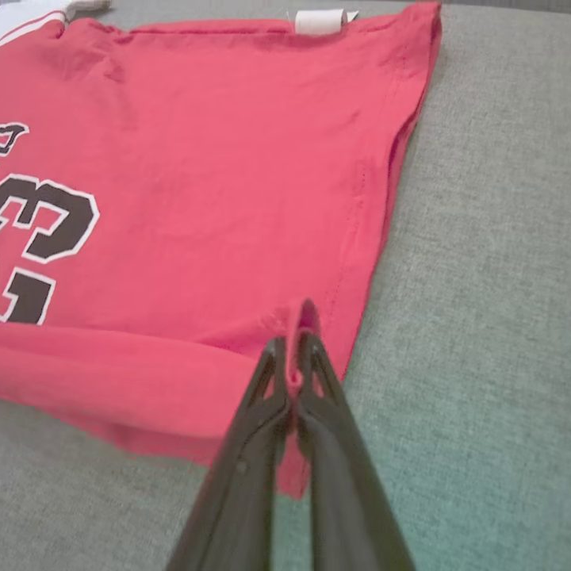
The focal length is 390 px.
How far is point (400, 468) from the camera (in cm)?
13.4
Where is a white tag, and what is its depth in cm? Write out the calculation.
Location: (318, 22)
Endpoints: (295, 23), (350, 21)
Size in pixels = sqrt((350 - 295)^2 + (23 - 21)^2) = 55 px
Real size ≈ 3.1 cm
Depth = focal length * real size / size in pixels = 390 * 3.1 / 55 = 22.0 cm
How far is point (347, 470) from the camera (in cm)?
6.5
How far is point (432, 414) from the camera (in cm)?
13.7
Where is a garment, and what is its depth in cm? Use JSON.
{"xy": [96, 195], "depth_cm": 19.8}
